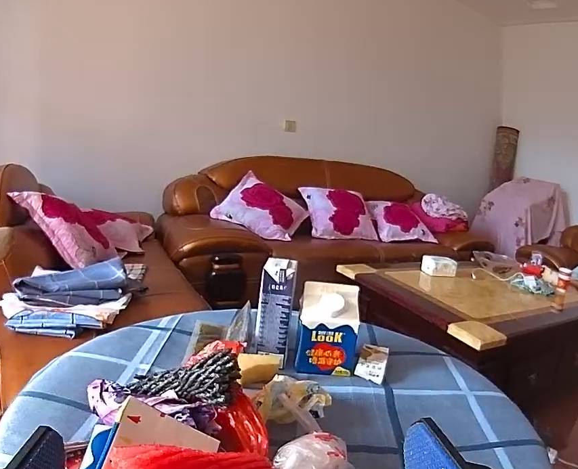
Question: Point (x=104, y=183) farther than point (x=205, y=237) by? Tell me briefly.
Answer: Subtracting the depth of point (x=205, y=237) from that of point (x=104, y=183) gives 53 centimetres.

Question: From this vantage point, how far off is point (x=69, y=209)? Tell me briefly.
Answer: The estimated depth of point (x=69, y=209) from the camera is 159 centimetres.

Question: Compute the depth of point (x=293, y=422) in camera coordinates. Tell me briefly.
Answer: Relative to the camera, point (x=293, y=422) sits at a depth of 39 centimetres.

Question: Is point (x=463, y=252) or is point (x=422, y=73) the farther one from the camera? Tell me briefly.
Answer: Of the pair point (x=463, y=252) and point (x=422, y=73), the one farther out is point (x=422, y=73).

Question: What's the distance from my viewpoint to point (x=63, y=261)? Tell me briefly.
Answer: Seen from the camera, point (x=63, y=261) lies at a depth of 148 centimetres.

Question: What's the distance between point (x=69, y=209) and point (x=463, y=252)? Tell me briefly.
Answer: Going straight from point (x=69, y=209) to point (x=463, y=252) covers 244 centimetres.

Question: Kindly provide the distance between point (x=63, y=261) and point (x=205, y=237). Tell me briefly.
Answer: Going straight from point (x=63, y=261) to point (x=205, y=237) covers 75 centimetres.

